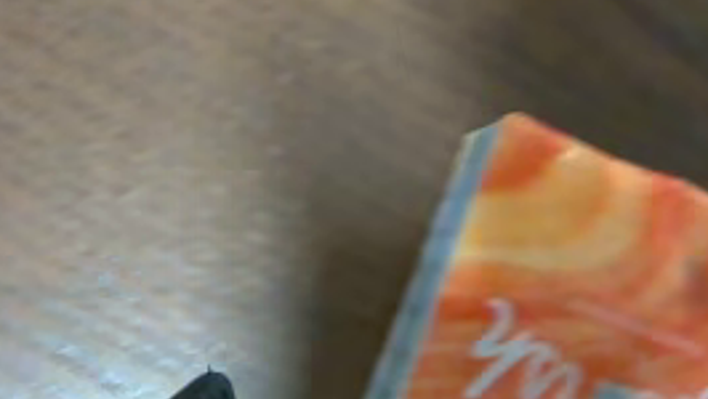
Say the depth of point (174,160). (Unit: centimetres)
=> 14.4 cm
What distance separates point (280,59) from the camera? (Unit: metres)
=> 0.147 m
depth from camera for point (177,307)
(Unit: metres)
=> 0.141 m
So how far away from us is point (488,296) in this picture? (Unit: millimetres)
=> 114 mm
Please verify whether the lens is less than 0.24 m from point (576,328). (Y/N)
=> Y
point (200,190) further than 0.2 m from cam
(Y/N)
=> N
